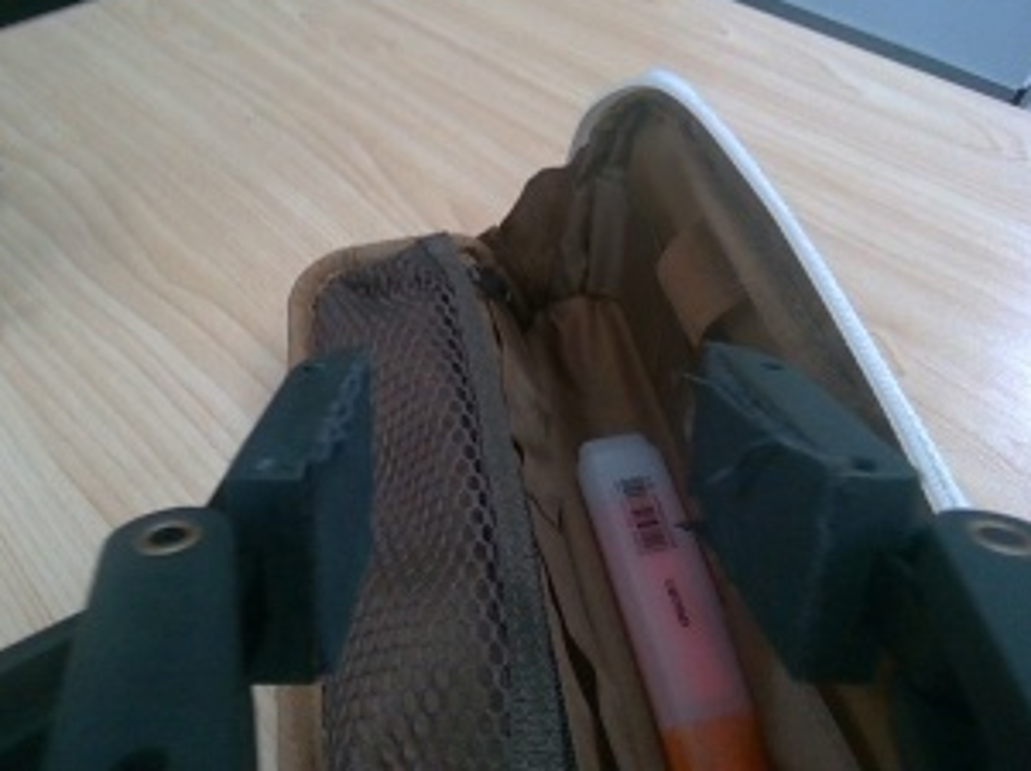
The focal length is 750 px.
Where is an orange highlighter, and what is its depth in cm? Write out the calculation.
Position in the image: (662, 580)
Edge pixels: (623, 620), (715, 591)
Size in pixels = sqrt((715 - 623)**2 + (620 - 591)**2) = 96 px
Physical size ~ 2.5 cm
Distance = focal length * physical size / size in pixels = 750 * 2.5 / 96 = 19.5 cm
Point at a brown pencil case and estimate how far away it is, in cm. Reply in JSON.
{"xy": [529, 327], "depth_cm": 24.8}
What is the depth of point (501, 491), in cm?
16.5
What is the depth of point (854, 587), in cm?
7.2
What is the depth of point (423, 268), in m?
0.22
